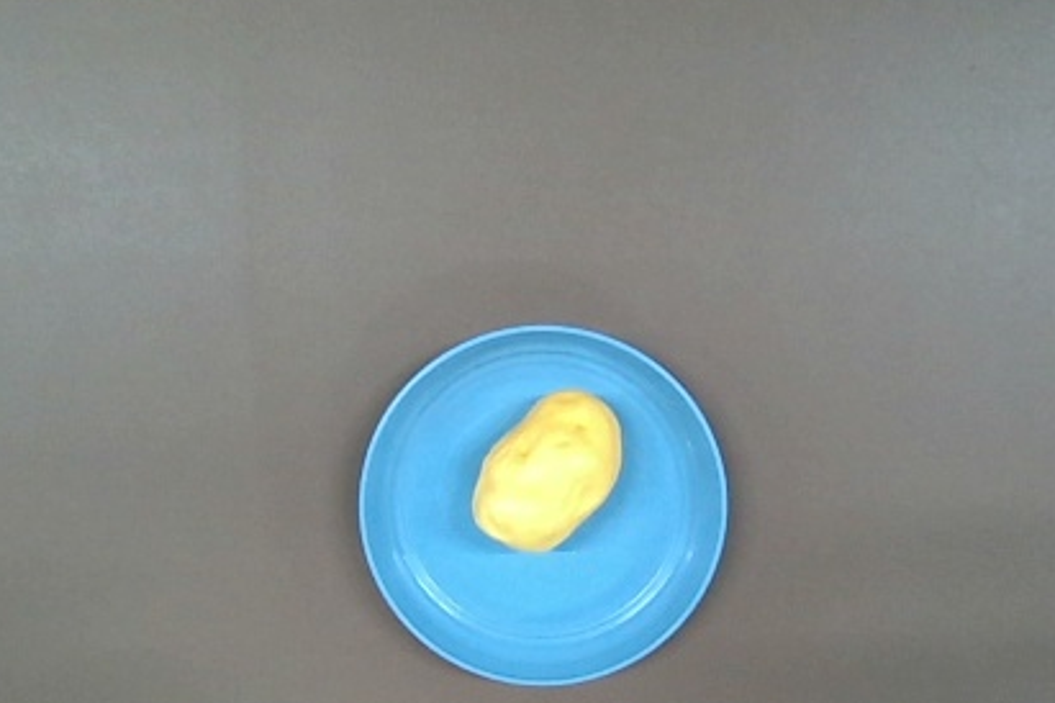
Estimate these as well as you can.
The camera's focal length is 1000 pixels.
Between the potato near x=548, y=468 and the plate near x=432, y=588, the distance is 4 in.
The distance from the camera to the potato near x=548, y=468 is 20 in.
The longest measurement of the potato near x=548, y=468 is around 4 in.
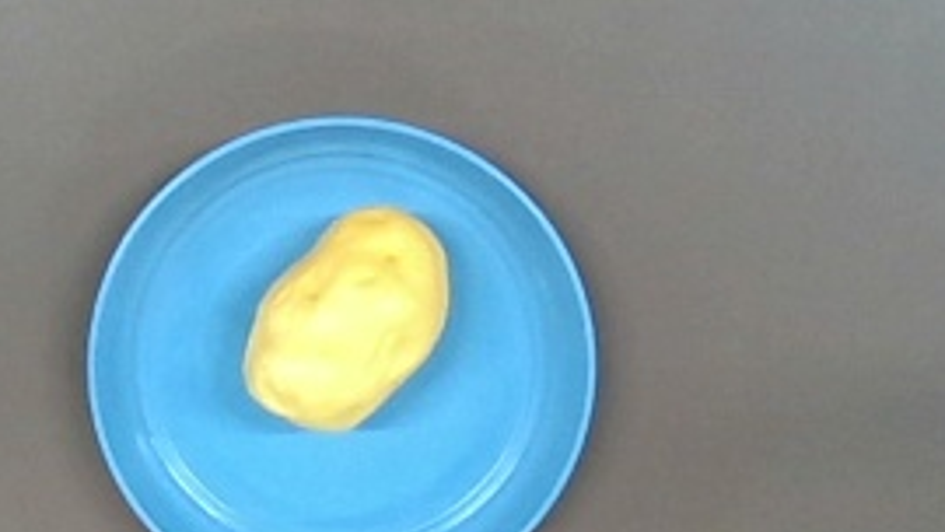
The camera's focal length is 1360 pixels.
Between the potato near x=351, y=316 and the plate near x=215, y=460, the distance is 4 in.
The distance from the camera to the potato near x=351, y=316 is 20 in.
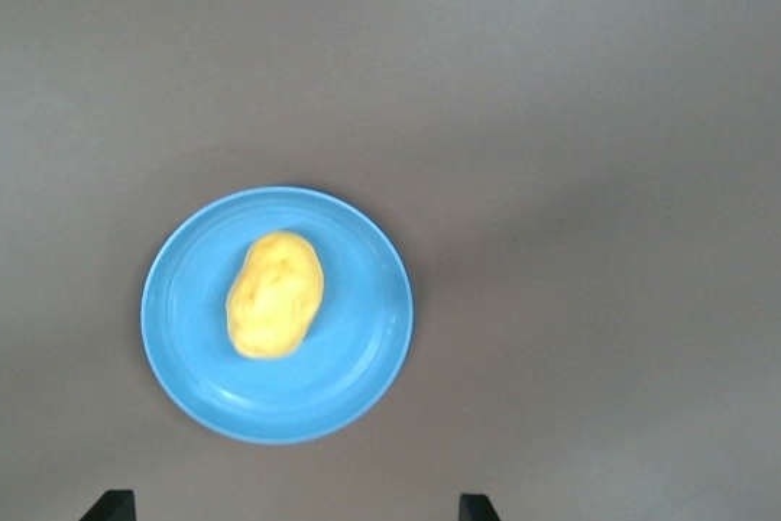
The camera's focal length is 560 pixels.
The distance from the camera to the potato near x=274, y=294 is 15 in.
